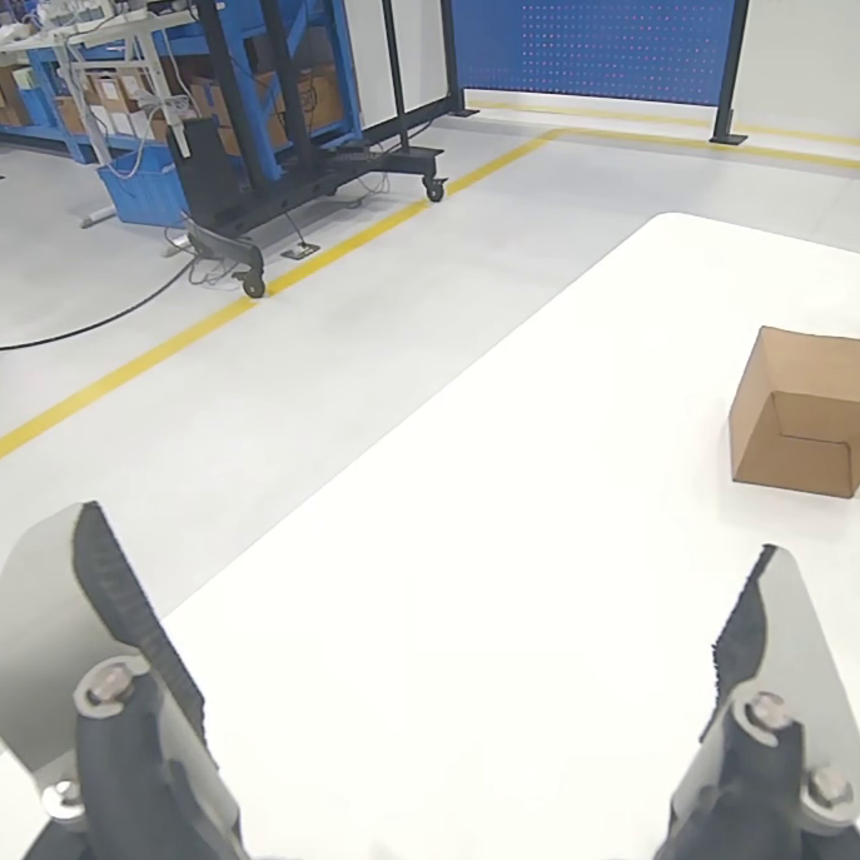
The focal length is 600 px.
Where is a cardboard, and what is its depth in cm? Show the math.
Pixel: (815, 412)
Opposite edges: (806, 490), (829, 337)
Size in the image = √((829 - 806)² + (490 - 337)²) = 155 px
Physical size ≈ 10.5 cm
Distance from the camera = focal length × physical size / size in the image = 600 × 10.5 / 155 = 40.6 cm
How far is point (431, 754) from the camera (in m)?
0.302
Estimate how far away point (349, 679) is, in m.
0.333
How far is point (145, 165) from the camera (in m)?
2.435
